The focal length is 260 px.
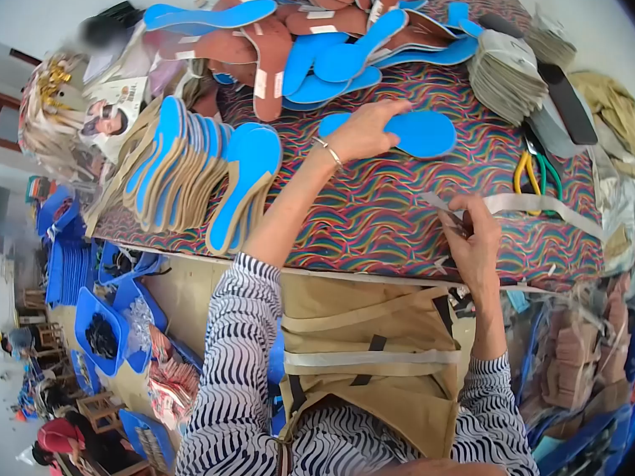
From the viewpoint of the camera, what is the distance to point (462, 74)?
35.6 cm

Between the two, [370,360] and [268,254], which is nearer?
[268,254]

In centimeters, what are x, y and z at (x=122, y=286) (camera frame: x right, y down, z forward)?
(-128.4, 32.9, 133.0)

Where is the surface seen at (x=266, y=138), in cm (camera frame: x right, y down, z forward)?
(-7.8, -15.6, 38.0)

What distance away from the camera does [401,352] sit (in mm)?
417

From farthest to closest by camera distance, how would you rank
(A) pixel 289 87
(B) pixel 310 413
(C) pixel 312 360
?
(C) pixel 312 360, (A) pixel 289 87, (B) pixel 310 413

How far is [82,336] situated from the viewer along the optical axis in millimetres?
1145

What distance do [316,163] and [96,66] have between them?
0.839 m

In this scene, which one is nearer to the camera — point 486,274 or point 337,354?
point 486,274

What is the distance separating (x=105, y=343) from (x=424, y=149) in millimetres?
1958

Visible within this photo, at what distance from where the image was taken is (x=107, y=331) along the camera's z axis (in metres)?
1.211

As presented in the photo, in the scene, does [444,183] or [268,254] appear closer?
[268,254]

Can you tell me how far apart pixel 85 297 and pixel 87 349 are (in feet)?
1.289

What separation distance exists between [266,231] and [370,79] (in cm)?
30.0

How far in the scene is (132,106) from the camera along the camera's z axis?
0.492m

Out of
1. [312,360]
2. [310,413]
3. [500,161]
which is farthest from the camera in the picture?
[312,360]

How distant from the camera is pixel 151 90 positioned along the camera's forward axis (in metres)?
0.518

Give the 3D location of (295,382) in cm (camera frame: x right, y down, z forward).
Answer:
(-3.9, 28.2, 44.6)

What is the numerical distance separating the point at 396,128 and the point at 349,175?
4.48 inches

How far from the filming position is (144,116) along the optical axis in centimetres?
51.4

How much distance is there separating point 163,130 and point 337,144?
0.308 m

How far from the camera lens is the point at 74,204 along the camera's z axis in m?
1.389

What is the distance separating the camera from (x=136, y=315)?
1314 millimetres
